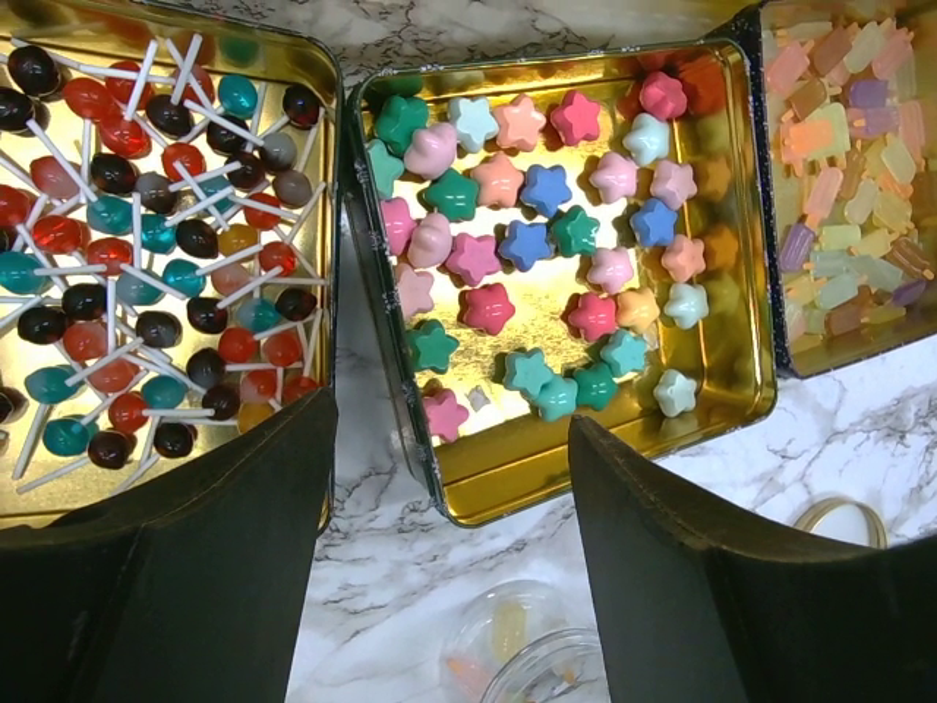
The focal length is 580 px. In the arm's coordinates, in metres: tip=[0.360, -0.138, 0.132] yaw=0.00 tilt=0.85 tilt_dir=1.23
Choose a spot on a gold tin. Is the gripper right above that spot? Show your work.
Gold tin: at (109, 32)
Where the gripper would land: (367, 380)
Error right in the picture ≈ -0.089 m
Error up in the picture ≈ 0.122 m
Picture right, in the arm's axes = (cos(yaw), sin(yaw)) = (cos(0.00), sin(0.00)) = (1.000, 0.000)
Picture up, in the arm's axes = (-sin(yaw), cos(yaw)) = (0.000, 1.000)
Move = error right × picture right + error up × picture up = -0.089 × (1.000, 0.000) + 0.122 × (0.000, 1.000) = (-0.089, 0.122) m
Target = tip + move = (0.360, -0.138) + (-0.089, 0.122) = (0.271, -0.016) m
Distance to move = √((-0.089)² + 0.122²) = 0.151 m
Lined up (within 0.02 m)? 0.151 ≥ 0.02, so no
